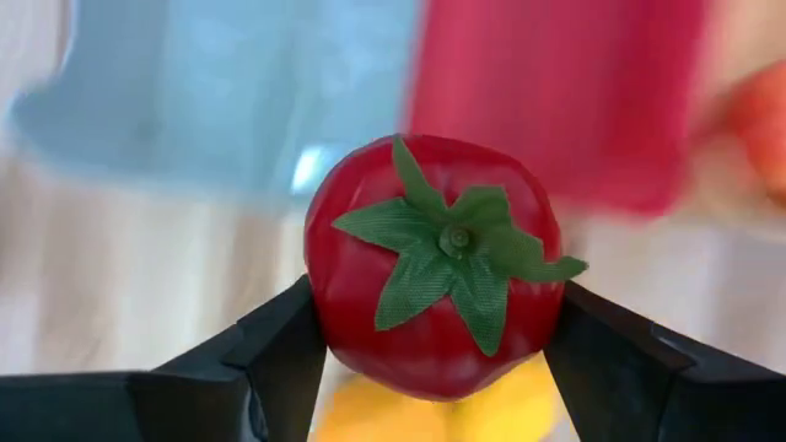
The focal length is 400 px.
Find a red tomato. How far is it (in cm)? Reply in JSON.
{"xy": [421, 356], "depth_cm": 8.0}
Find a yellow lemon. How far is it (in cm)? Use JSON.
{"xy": [372, 415], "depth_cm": 20.4}
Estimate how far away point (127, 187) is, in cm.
22.0
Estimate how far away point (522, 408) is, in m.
0.203
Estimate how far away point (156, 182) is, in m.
0.221
